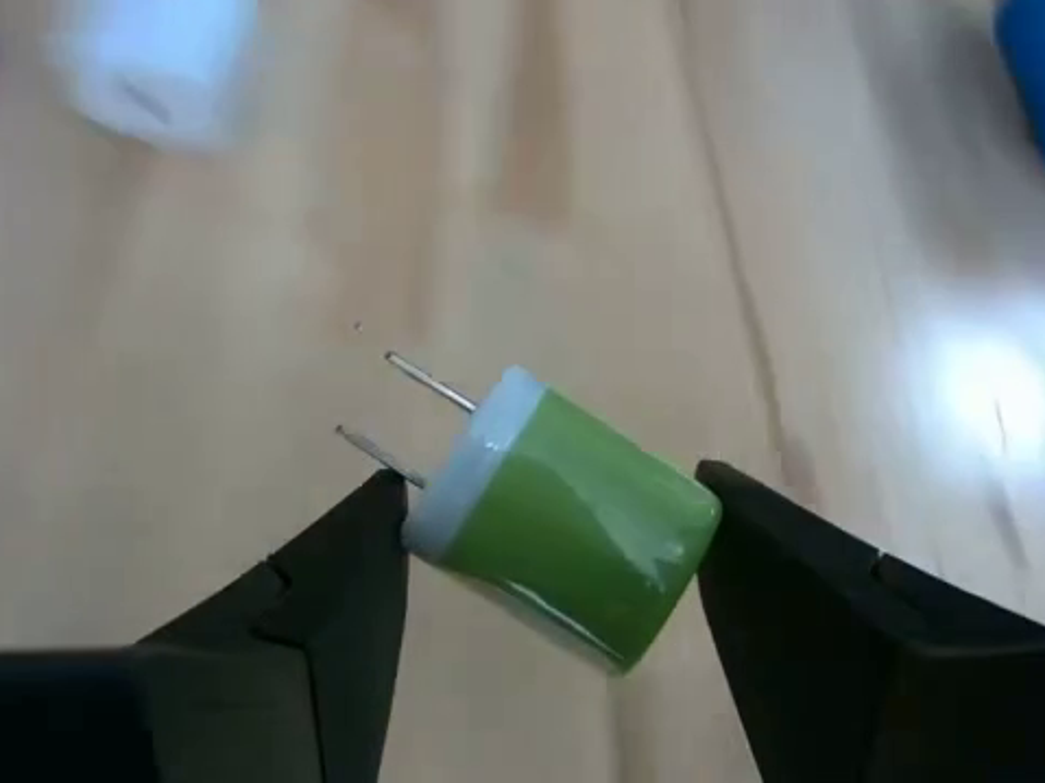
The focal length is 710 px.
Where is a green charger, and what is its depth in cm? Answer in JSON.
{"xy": [557, 518], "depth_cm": 8.7}
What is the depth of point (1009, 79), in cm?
32.7
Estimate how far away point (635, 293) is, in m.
0.216
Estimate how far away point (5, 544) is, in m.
0.147
